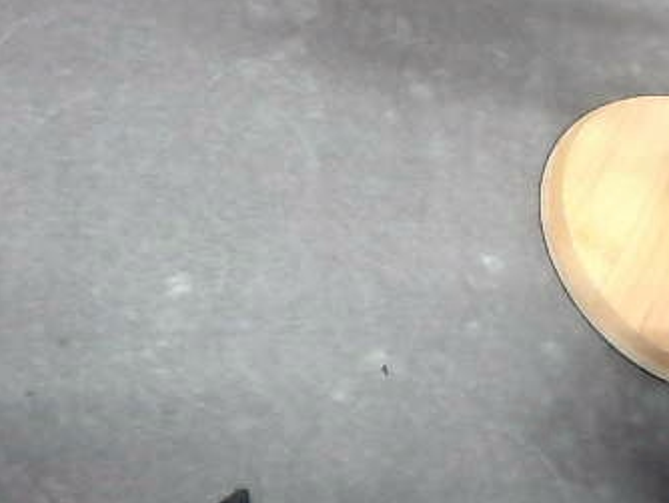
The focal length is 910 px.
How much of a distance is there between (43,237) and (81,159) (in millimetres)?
35

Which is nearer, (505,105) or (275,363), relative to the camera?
(275,363)

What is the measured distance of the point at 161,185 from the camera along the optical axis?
0.36 metres

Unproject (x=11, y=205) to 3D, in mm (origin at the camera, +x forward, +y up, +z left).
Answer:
(340, 15, 111)

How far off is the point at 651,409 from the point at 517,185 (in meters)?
0.11

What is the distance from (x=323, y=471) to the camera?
315 mm

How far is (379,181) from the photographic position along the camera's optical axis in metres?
0.38

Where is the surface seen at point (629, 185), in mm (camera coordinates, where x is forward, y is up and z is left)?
(396, 30, -132)

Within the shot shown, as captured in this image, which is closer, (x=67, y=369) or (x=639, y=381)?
(x=67, y=369)

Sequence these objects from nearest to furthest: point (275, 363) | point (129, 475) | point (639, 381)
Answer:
point (129, 475) → point (275, 363) → point (639, 381)

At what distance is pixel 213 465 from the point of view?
0.31 metres

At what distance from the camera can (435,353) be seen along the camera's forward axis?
0.35 metres

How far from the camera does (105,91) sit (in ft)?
1.22

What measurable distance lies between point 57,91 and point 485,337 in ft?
0.62

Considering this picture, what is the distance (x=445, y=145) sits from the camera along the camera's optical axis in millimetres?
399

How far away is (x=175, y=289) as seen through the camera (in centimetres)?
33.8

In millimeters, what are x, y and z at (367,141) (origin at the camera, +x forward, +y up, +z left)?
(390, 47, -14)

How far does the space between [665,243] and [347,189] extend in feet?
0.46

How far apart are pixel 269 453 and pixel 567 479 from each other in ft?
0.37

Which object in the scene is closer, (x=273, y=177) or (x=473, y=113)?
(x=273, y=177)

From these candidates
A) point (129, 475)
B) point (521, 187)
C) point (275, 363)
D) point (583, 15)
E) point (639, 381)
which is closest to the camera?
point (129, 475)

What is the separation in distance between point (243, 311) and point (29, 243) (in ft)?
0.25

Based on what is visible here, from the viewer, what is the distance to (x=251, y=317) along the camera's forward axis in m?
0.34
